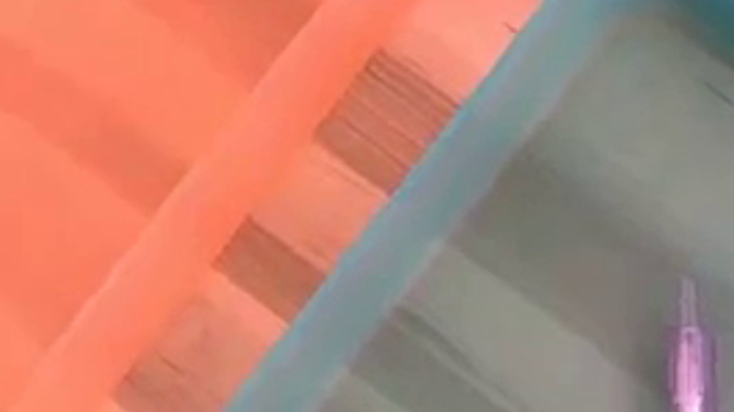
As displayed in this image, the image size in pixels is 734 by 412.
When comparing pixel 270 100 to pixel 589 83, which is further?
pixel 589 83

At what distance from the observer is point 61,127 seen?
26.1cm

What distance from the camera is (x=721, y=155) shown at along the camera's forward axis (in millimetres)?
243

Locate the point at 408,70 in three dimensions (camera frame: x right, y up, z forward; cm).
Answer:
(1.2, 3.7, 25.5)

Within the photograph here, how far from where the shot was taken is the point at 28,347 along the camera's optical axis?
25.0 cm

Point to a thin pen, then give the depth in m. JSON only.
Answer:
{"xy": [688, 405], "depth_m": 0.226}

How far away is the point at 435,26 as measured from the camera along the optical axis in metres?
0.257

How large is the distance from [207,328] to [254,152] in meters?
0.050

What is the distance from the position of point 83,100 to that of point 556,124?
5.13 inches

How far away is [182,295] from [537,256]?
97 millimetres

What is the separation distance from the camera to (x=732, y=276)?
23.6cm

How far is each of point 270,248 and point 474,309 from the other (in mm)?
58

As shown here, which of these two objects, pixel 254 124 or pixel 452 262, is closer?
pixel 254 124

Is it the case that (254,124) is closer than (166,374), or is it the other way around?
(254,124)

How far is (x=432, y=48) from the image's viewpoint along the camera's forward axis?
10.08 inches

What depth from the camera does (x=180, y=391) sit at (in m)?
0.244

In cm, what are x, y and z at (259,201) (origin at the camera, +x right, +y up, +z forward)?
(-2.8, 0.1, 25.2)

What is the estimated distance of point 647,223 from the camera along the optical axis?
0.791 ft
